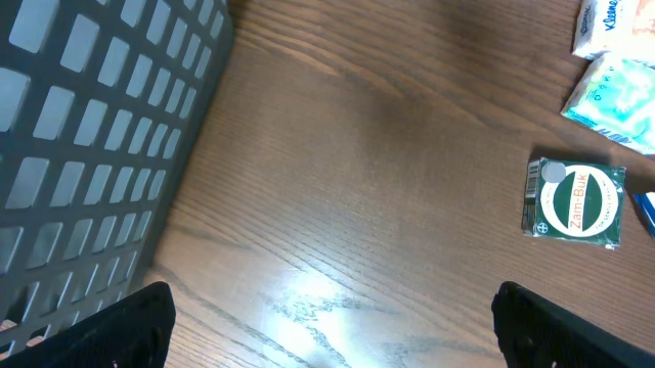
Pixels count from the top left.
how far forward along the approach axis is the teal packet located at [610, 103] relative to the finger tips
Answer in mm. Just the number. 184
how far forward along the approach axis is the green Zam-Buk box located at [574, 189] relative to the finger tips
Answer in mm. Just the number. 158
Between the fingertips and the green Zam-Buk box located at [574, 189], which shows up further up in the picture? the green Zam-Buk box located at [574, 189]
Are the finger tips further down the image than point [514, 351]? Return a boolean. false
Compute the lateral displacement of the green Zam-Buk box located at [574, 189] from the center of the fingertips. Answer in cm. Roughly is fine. right: 19
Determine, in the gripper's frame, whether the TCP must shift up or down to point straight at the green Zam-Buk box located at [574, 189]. down
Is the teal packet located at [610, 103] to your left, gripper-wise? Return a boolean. false
